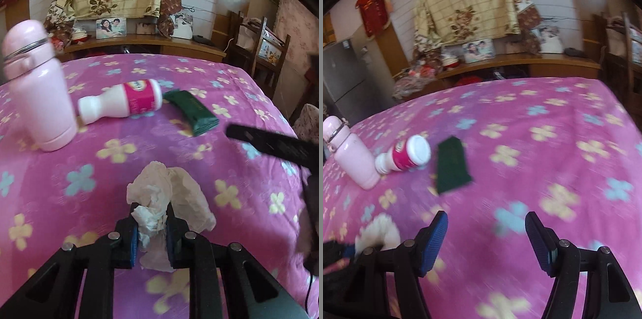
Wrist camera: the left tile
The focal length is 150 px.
* **depth of the pink flowered blanket at column 51, row 196 (m):** 0.129
* **depth of the flat dark green packet at column 194, row 112 (m):** 0.209
* **distance camera to the crumpled white tissue at column 164, row 193 (m):** 0.104
* **camera distance difference the magenta label at column 141, row 98 vs the pale pink flask at column 37, row 90 (m):** 0.083
* **spatial distance the crumpled white tissue at column 164, row 193 to the magenta label at column 141, row 98 (m):** 0.131
* **depth at the surface at column 148, row 235 (m):** 0.093
* **the surface at column 265, row 253 camera depth (m):** 0.116
